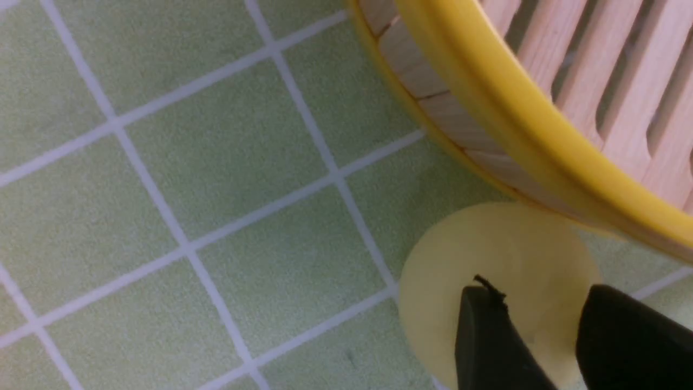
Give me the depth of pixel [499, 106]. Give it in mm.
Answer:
84 mm
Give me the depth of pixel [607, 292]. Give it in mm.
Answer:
109 mm
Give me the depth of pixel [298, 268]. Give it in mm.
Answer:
147 mm
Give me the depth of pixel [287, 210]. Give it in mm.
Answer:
145 mm
